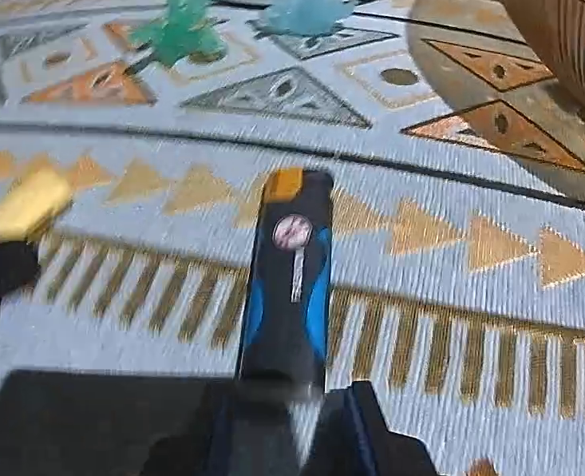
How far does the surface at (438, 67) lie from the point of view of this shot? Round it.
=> About 23 cm
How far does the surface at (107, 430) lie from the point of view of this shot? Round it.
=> About 12 cm
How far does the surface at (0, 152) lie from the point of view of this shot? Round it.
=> About 21 cm
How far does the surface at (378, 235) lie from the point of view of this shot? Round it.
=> About 16 cm
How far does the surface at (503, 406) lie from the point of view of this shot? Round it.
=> About 12 cm
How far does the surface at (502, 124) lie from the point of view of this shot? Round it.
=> About 20 cm
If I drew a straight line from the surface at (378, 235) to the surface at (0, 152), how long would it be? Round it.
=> About 18 cm
